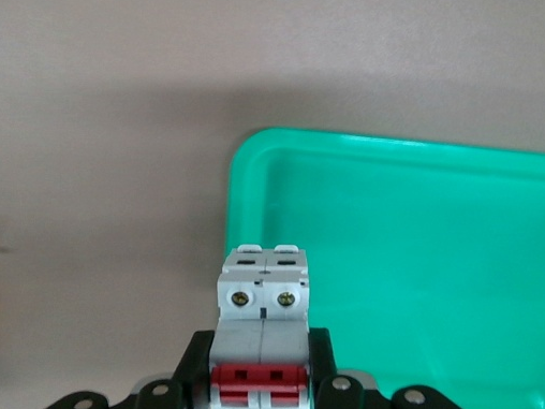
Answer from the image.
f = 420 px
Q: Which one is closer to the lens, the white-grey circuit breaker near (265,311) or pixel (319,145), in this image?
A: white-grey circuit breaker near (265,311)
Q: What distance separates pixel (8,88) from the camera (centimetres)? Leave out the unit.
A: 32.4
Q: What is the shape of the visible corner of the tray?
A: It is rounded.
Q: distance between the white-grey circuit breaker near (265,311) and pixel (14,244) (centimetres)? Leave out the unit.
A: 29.7
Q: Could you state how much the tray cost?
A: The photo cannot show its price.
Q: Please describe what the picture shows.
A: A black gripper holds a white-grey circuit breaker with a red switch at the edge of a green tray, which rests on a plain greyish surface.
